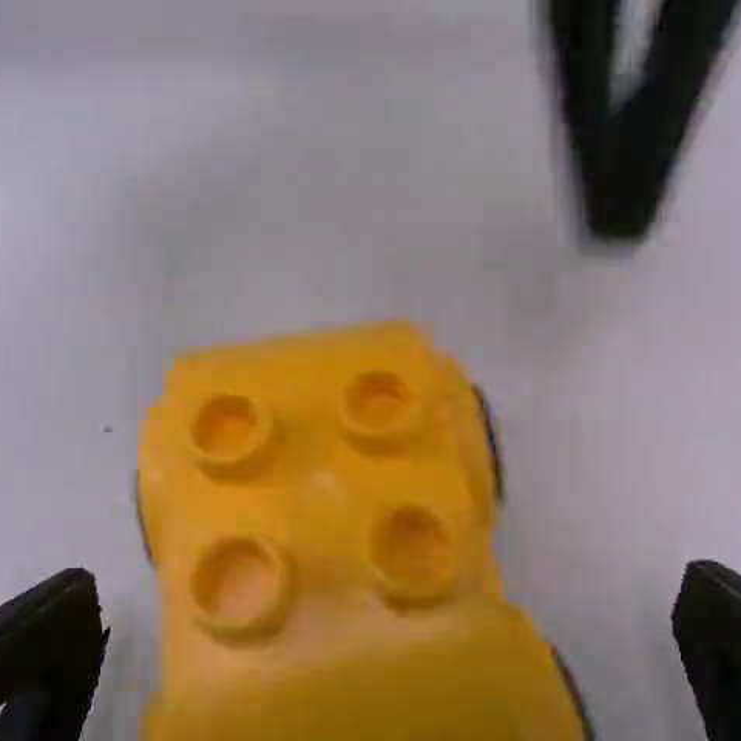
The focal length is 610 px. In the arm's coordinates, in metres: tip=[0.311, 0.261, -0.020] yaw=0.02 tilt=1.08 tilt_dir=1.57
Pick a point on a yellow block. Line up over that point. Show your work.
Yellow block: at (317, 466)
Going straight down, the gripper lands at: (390, 599)
Gap right in the image ≈ -0.010 m
Gap up in the image ≈ 0.006 m
Image right, in the arm's axes = (cos(yaw), sin(yaw)) = (cos(0.02), sin(0.02)) = (1.000, 0.020)
Image up, in the arm's axes = (-sin(yaw), cos(yaw)) = (-0.020, 1.000)
Move = gap right * image right + gap up * image up = -0.010 * (1.000, 0.020) + 0.006 * (-0.020, 1.000) = (-0.010, 0.006) m
Target = tip + move = (0.311, 0.261) + (-0.010, 0.006) = (0.301, 0.267) m
Distance to move = sqrt((-0.010)^2 + 0.006^2) = 0.012 m
Lined up before the move (within 0.02 m)? 0.012 < 0.02, so yes
